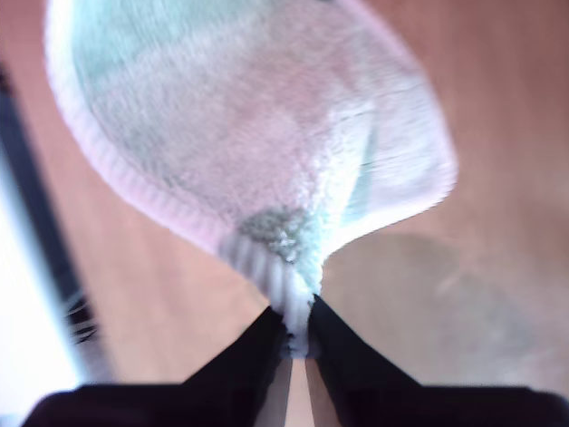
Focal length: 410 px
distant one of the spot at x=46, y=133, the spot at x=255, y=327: The spot at x=46, y=133
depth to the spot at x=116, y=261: 292 mm
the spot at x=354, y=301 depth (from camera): 310 mm
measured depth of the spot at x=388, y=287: 312 mm
